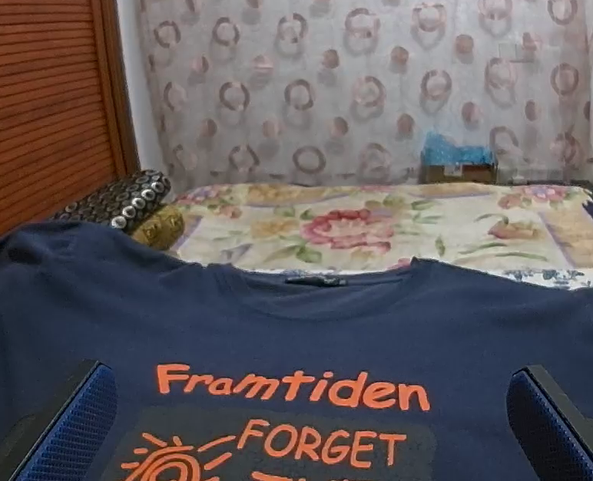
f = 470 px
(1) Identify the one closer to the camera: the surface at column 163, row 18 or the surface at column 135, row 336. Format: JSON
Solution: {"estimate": "surface at column 135, row 336"}
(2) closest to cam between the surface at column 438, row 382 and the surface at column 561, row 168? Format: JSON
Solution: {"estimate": "surface at column 438, row 382"}
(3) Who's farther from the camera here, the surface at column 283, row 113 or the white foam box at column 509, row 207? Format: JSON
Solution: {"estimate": null}
